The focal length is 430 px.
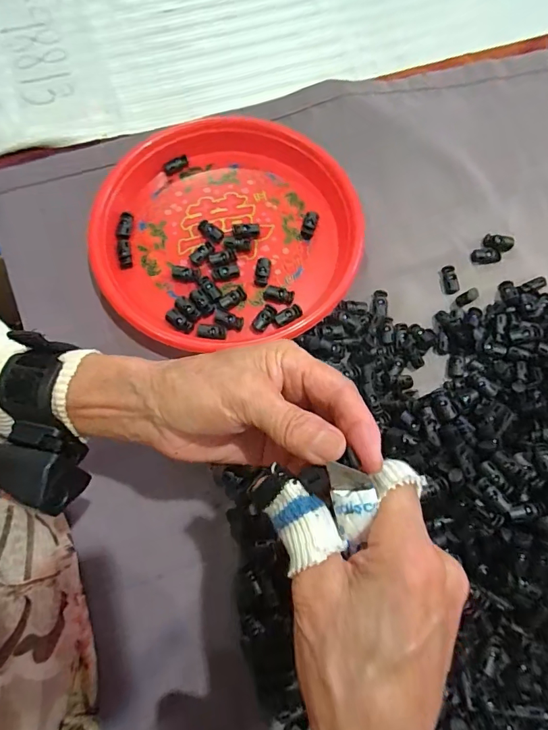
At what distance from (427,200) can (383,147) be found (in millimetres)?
79

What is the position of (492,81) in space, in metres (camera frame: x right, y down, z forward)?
(0.259, -0.337, 0.511)

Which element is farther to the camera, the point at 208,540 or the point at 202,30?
the point at 202,30

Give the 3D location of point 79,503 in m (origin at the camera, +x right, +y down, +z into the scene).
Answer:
(-0.161, 0.115, 0.357)

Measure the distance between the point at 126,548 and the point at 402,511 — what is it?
0.863 ft

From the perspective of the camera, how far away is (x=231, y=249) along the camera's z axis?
1.410 feet

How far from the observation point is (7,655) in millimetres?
268

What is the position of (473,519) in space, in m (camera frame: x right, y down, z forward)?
(0.148, 0.114, 0.318)

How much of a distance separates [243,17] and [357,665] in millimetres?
674

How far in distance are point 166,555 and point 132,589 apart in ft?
0.114

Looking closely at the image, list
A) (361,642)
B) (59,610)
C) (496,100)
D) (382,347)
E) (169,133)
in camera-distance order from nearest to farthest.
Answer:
(361,642) < (59,610) < (382,347) < (169,133) < (496,100)

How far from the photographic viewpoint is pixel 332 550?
0.584ft

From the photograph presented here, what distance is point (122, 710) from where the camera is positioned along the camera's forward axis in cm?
31.8

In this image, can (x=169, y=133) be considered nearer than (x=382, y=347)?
No

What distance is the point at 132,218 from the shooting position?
435 millimetres

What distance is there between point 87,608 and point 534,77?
0.723 meters

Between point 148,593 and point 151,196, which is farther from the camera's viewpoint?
point 151,196

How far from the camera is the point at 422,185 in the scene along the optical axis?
1.519 ft

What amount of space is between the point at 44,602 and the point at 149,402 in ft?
0.657

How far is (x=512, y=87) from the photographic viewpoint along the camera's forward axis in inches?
20.03

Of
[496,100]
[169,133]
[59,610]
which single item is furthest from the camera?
[496,100]

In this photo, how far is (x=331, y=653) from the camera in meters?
0.157

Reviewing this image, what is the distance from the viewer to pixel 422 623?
156 mm
